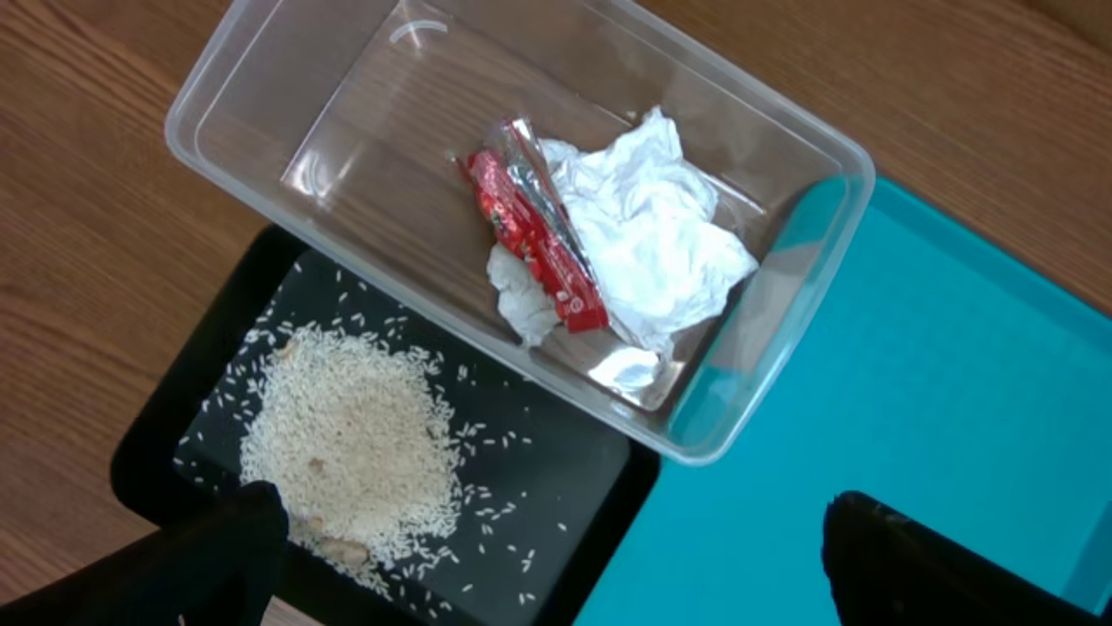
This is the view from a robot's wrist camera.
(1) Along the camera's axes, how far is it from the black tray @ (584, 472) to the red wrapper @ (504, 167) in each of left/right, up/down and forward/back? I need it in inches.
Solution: Left: 1.9 in, up: 7.3 in, back: 1.5 in.
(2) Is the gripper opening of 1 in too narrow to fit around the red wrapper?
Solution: Yep.
